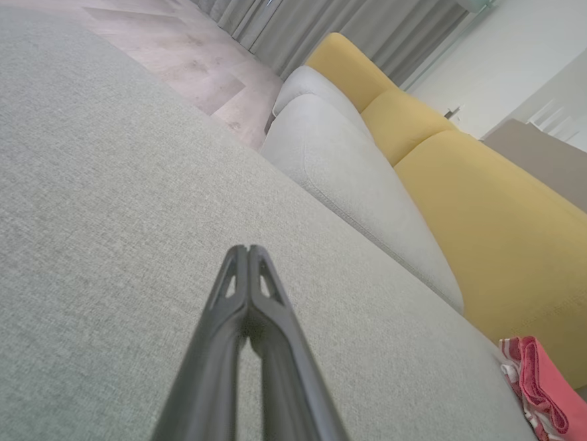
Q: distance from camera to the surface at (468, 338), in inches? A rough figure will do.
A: 20 in, roughly.
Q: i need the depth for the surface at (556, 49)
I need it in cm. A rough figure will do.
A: About 184 cm.
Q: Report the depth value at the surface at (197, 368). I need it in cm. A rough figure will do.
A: 6 cm, roughly.
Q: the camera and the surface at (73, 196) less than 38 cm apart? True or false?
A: true
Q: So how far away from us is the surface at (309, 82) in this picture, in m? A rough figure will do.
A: Estimated at 1.85 m.
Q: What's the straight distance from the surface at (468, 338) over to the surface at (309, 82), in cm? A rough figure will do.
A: The distance is about 166 cm.
